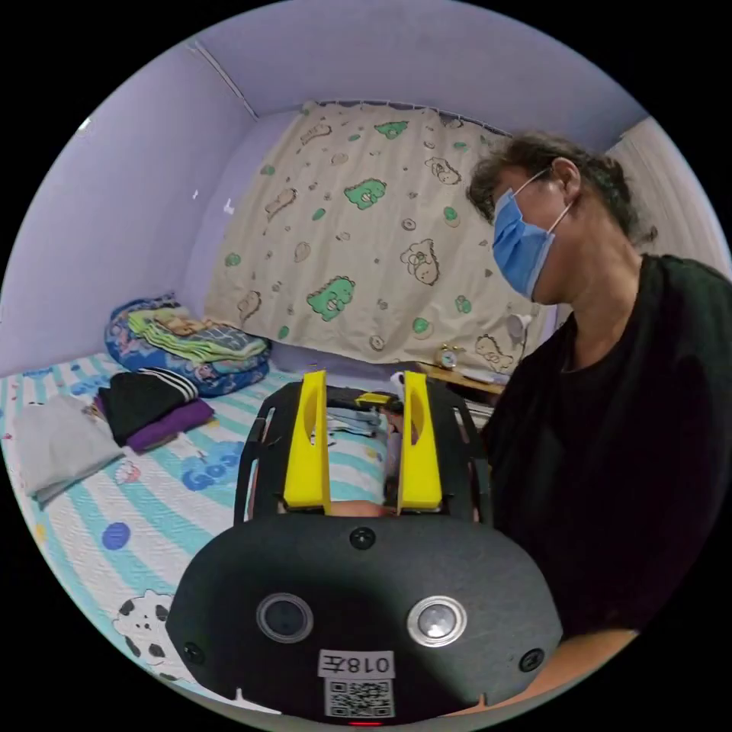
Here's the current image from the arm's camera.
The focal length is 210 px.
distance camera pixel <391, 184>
Around 102.0 centimetres.
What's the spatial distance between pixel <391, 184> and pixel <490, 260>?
Just about 77.3 centimetres.
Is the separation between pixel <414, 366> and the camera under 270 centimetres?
Yes.
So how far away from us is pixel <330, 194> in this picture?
Roughly 102.0 centimetres.
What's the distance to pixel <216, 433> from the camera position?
Around 60.6 centimetres.
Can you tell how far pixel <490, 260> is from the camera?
108.9 centimetres, roughly.
